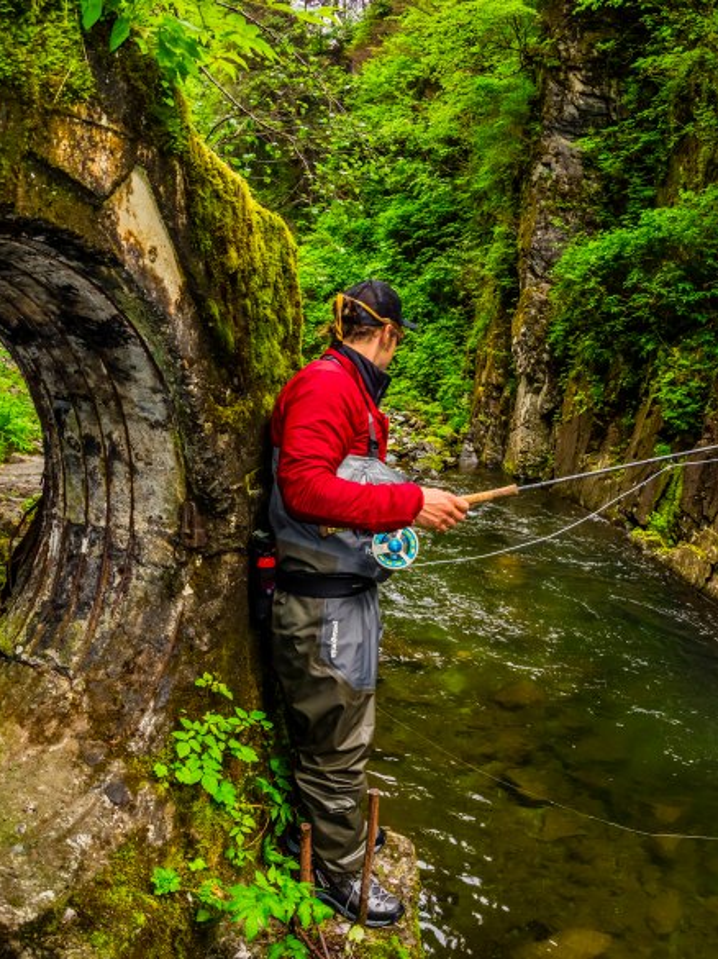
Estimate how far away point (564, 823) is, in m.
5.512
